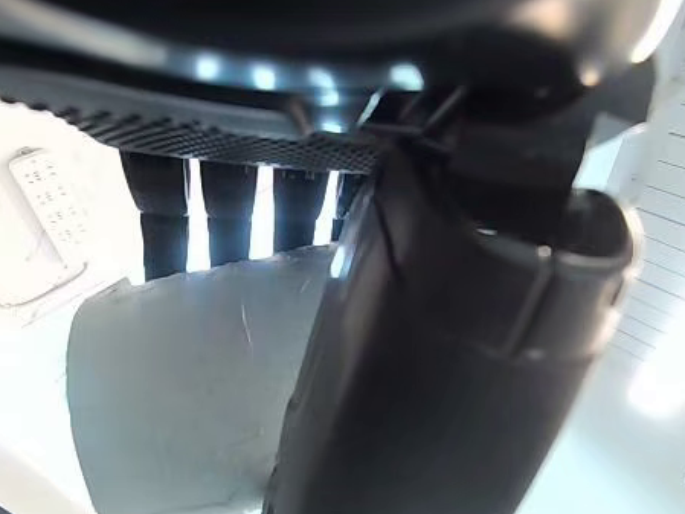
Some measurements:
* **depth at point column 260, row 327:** 96mm.
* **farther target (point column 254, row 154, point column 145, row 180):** Point column 145, row 180.
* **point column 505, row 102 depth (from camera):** 52mm.
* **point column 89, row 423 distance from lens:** 87mm.
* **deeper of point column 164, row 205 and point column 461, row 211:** Point column 164, row 205.
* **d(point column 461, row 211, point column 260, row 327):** 60mm.
